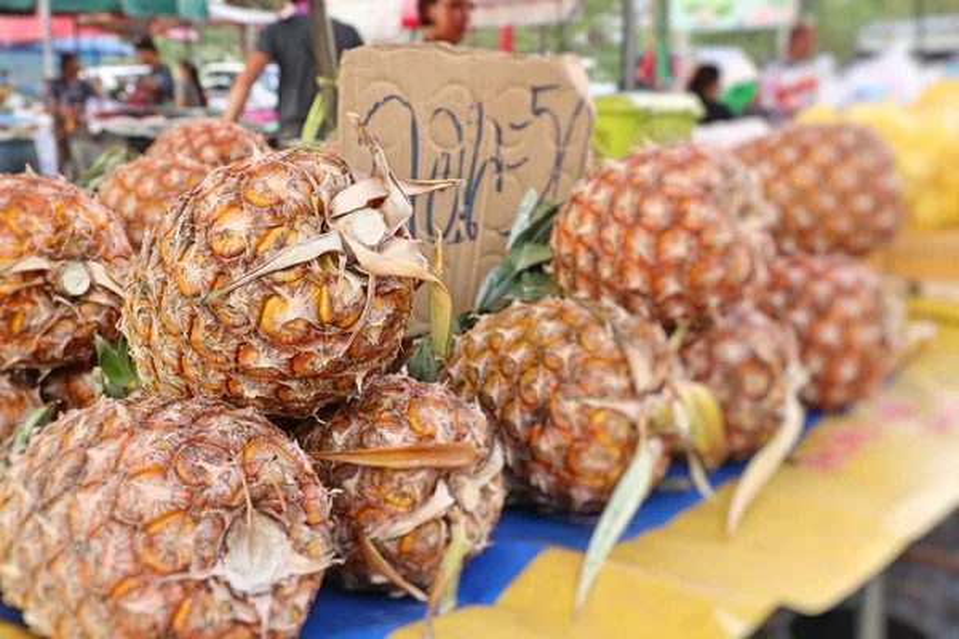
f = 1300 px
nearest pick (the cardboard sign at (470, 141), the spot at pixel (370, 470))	spot at pixel (370, 470)
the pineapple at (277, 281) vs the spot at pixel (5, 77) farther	spot at pixel (5, 77)
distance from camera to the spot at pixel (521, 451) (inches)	29
